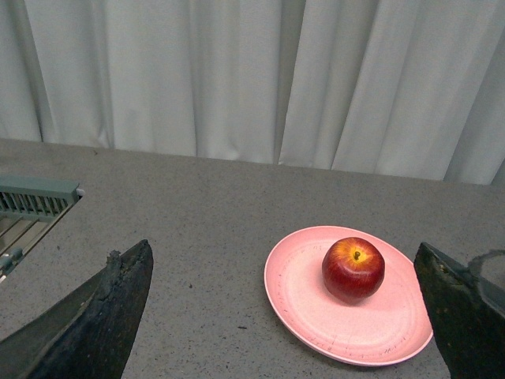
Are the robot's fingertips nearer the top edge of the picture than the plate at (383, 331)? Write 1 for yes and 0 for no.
1
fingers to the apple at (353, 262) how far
321 millimeters
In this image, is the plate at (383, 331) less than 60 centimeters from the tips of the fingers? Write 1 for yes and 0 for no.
1
